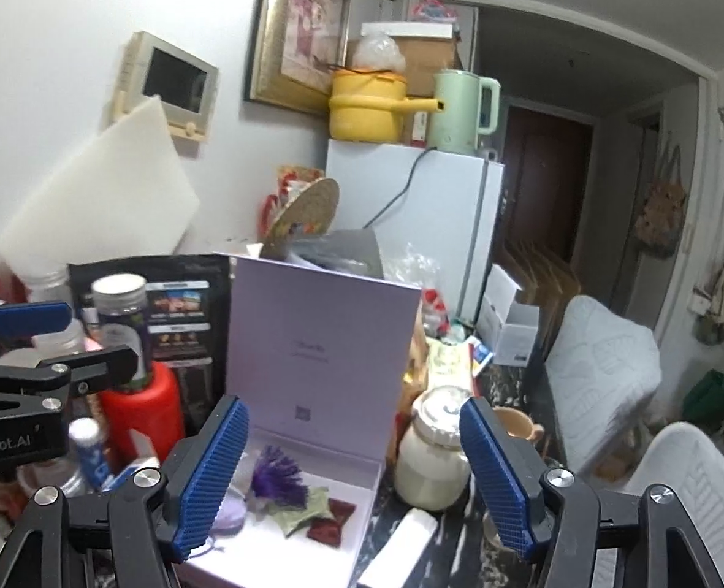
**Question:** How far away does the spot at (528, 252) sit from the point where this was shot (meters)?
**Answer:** 1.484 m

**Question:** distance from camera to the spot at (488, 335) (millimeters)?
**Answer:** 884 mm

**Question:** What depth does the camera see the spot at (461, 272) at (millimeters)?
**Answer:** 1047 mm

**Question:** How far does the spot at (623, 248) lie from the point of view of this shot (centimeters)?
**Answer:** 251.2 cm

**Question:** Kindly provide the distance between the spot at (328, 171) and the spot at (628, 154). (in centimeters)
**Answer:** 284.8 cm

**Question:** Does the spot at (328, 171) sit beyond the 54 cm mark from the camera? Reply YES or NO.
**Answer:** YES

